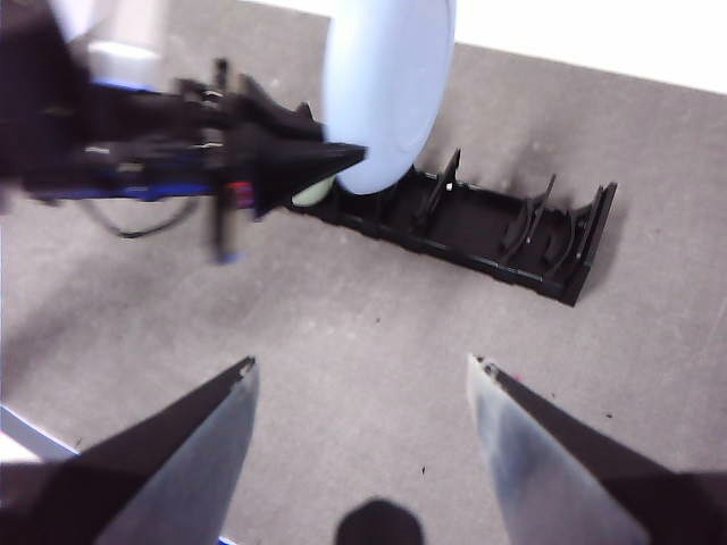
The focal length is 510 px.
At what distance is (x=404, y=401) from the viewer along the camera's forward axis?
1.696 ft

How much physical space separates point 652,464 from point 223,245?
31.4 centimetres

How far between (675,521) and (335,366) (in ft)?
1.617

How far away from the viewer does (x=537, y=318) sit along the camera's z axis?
0.558 m

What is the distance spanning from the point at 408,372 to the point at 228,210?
0.900 feet

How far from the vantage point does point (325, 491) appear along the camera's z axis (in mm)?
475

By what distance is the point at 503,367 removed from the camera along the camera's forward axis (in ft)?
1.737

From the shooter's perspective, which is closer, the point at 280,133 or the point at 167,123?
the point at 167,123

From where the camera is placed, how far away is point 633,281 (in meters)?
0.574

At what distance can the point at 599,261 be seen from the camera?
0.591m

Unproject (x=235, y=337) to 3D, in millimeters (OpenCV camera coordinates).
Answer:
(-153, 75, 571)

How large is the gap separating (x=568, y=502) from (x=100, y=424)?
552 mm

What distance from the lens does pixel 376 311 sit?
22.75 inches

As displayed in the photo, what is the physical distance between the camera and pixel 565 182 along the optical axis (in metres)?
0.662

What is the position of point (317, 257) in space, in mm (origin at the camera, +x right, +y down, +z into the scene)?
(-68, -17, 626)

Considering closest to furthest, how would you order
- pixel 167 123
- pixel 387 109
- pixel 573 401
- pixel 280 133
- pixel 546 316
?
1. pixel 167 123
2. pixel 280 133
3. pixel 387 109
4. pixel 573 401
5. pixel 546 316

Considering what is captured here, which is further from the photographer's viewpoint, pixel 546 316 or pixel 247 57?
pixel 247 57

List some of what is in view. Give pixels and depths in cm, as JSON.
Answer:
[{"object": "rack", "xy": [500, 233], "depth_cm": 61.6}]
